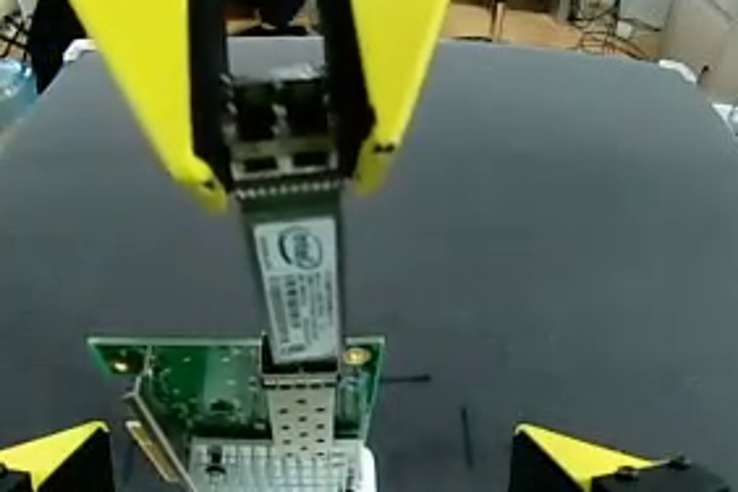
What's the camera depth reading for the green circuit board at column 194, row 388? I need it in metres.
0.128
